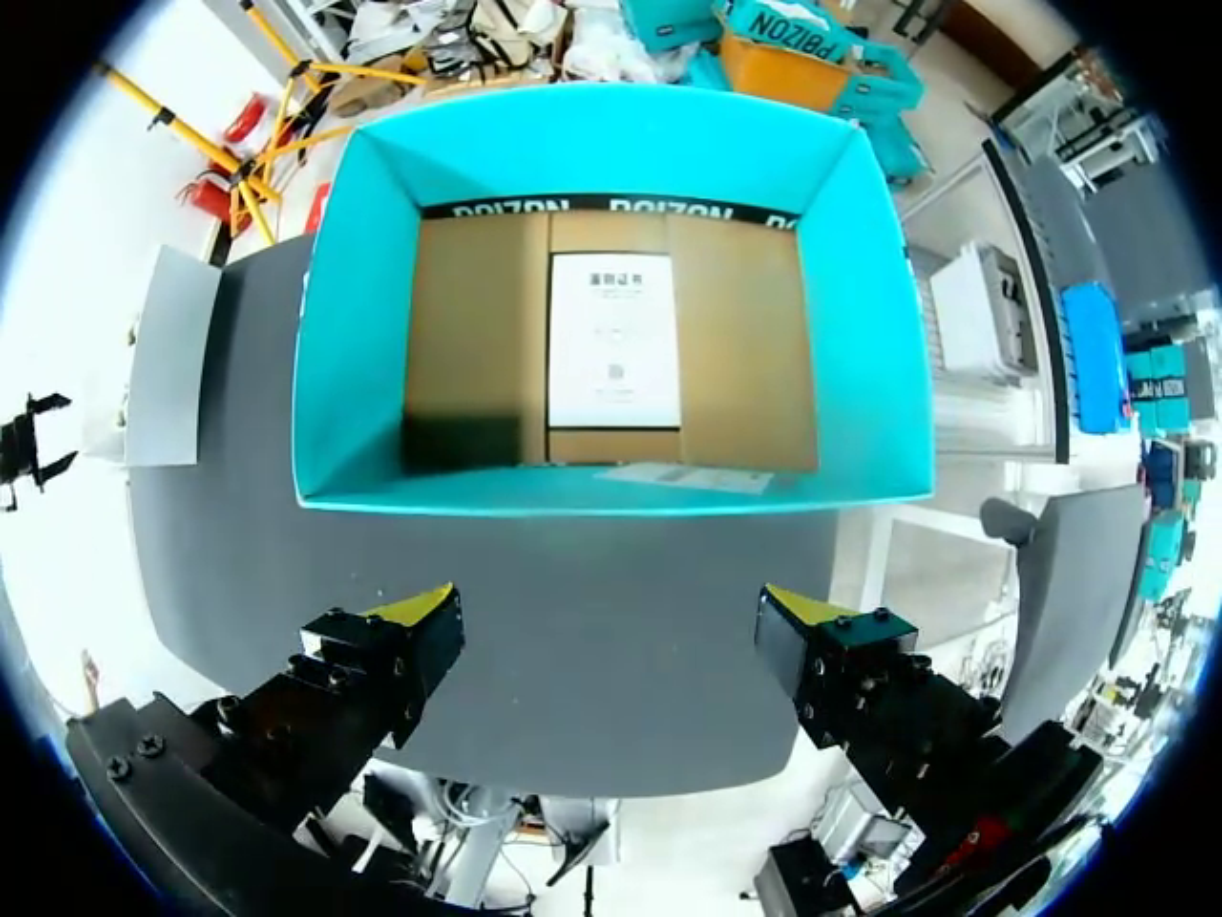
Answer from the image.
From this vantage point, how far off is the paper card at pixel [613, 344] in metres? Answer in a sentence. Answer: The paper card at pixel [613, 344] has a depth from the camera of 0.348 meters.
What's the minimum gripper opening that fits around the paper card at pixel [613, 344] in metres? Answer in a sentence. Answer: Measured across, the paper card at pixel [613, 344] comes to 0.114 meters.
